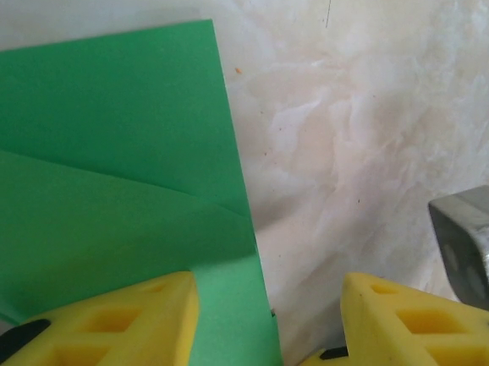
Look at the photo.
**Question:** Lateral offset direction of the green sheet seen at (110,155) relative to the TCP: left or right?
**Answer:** Left, judging by the image.

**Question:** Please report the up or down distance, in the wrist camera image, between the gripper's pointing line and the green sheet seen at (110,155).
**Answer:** Moving 43 millimeters up aligns it.

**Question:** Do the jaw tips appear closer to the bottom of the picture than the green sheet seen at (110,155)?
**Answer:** Yes.

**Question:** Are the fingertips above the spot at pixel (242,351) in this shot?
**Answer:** Yes.

